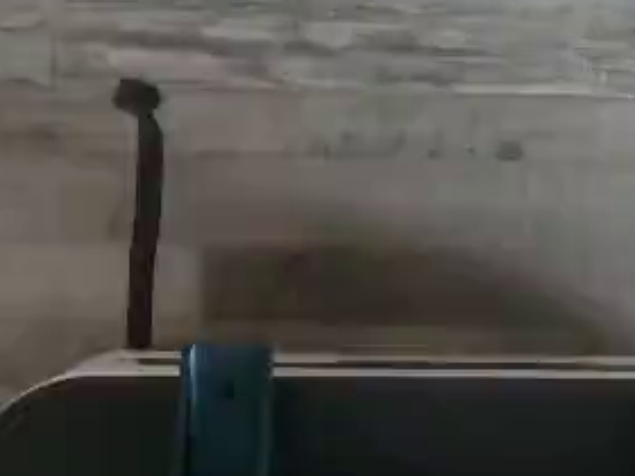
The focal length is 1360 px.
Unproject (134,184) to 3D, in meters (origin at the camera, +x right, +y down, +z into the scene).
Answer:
(-0.133, -0.039, 0.999)

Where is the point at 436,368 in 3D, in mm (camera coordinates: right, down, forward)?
(59, 65, 682)

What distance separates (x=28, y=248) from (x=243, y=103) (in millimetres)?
189

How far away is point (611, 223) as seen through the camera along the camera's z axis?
97.4cm

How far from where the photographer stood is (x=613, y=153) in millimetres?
972

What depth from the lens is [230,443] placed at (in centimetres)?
65.0

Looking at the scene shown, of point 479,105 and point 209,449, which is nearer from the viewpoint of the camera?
point 209,449

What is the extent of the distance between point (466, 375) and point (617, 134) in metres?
0.363

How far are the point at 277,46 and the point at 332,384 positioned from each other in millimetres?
380

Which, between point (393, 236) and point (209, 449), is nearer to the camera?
point (209, 449)

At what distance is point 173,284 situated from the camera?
3.279 ft

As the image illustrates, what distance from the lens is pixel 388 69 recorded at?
0.981 meters

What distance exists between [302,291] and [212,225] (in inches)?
3.21

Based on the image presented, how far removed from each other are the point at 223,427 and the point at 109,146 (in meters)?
0.396

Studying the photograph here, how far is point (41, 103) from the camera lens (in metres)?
1.001

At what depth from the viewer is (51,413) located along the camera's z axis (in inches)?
26.78

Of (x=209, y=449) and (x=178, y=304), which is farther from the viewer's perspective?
(x=178, y=304)

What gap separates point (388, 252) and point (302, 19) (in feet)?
0.592

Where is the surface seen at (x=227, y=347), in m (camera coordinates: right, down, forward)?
(-0.042, 0.052, 0.652)

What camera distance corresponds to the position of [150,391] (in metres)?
0.676

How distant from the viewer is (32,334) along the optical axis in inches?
39.70
